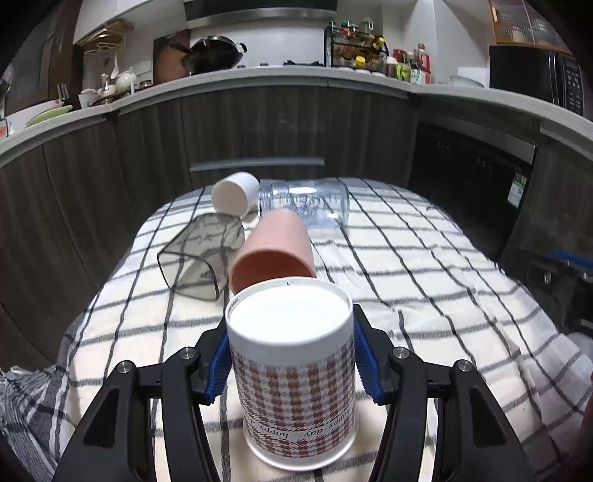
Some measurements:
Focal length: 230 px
camera-to-houndstooth cup at (295,375) distance: 71 mm
viewer distance to the cloth at (426,297): 218 mm
sensor-to-point at (244,60) distance: 995 mm
dist the houndstooth cup at (295,375) to the cloth at (426,297): 208 mm
farther of the point at (331,281) and the point at (310,357): The point at (331,281)
the point at (378,246) depth from viewpoint: 298 mm
